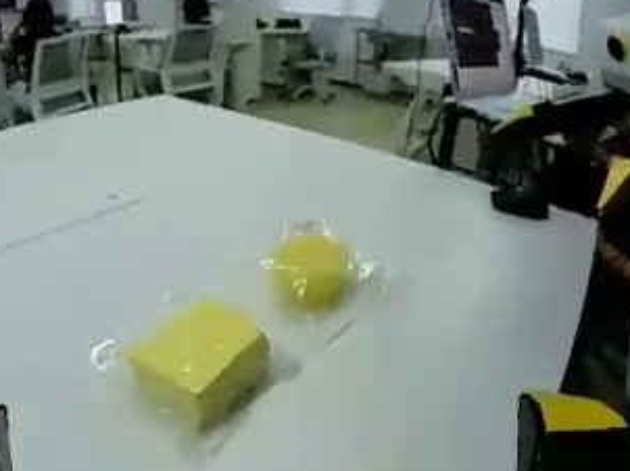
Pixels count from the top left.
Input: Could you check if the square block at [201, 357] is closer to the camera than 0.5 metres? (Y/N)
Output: Y
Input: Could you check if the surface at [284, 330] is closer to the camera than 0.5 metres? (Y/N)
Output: Y
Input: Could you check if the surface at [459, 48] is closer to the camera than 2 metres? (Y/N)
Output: Y
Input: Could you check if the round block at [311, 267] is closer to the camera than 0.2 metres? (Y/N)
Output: N
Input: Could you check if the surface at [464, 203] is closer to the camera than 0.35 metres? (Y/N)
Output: N
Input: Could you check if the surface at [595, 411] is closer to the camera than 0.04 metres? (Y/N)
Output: N
